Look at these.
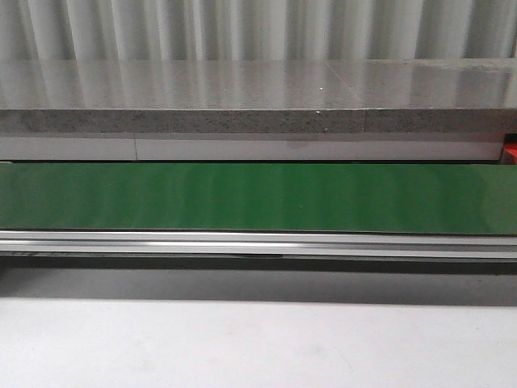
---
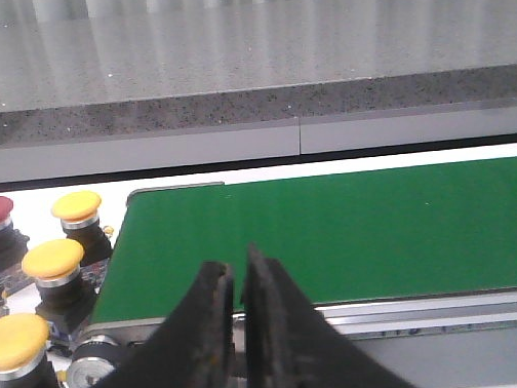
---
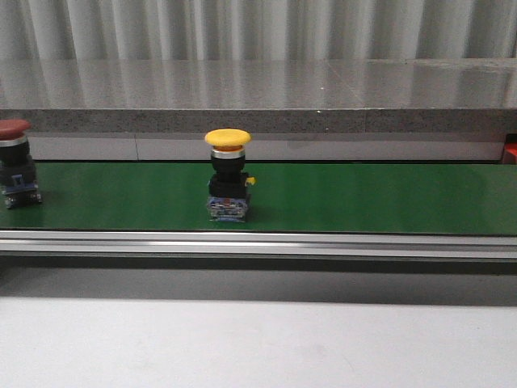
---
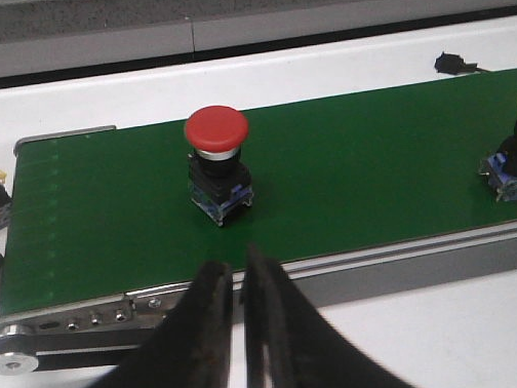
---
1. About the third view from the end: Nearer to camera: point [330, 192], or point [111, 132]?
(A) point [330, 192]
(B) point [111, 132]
(A) point [330, 192]
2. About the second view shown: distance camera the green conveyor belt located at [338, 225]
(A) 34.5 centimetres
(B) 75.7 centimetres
(A) 34.5 centimetres
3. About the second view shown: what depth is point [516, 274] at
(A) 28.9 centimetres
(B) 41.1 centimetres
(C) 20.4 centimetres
(A) 28.9 centimetres
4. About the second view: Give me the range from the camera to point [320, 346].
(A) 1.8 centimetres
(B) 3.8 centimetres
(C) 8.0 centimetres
(C) 8.0 centimetres
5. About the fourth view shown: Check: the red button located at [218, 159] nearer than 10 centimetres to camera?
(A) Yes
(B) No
(B) No
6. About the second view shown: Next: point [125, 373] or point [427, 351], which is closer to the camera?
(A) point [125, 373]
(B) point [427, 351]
(A) point [125, 373]
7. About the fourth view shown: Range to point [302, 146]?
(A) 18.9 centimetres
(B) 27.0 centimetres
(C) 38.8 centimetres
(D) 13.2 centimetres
(C) 38.8 centimetres
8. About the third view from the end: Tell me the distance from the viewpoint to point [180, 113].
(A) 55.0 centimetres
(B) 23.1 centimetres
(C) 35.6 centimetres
(A) 55.0 centimetres
